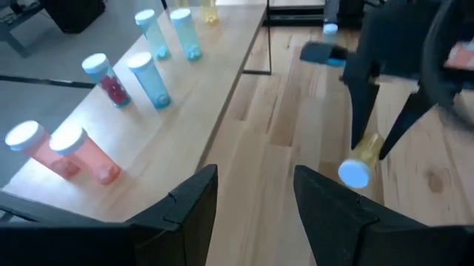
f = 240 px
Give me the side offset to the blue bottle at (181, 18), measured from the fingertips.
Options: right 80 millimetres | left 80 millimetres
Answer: left 80 millimetres
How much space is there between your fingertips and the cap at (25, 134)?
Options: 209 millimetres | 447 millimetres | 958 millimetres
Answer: 209 millimetres
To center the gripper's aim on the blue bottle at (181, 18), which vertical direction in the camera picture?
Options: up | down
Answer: up
